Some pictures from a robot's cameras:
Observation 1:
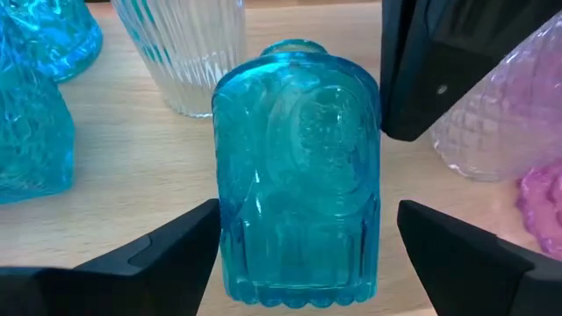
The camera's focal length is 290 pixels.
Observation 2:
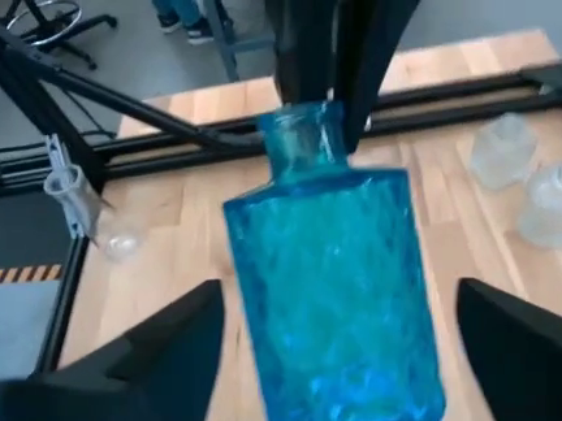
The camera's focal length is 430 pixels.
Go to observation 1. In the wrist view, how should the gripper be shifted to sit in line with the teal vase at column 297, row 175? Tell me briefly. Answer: You'd go 0.2 inches to the left and 0.8 inches up.
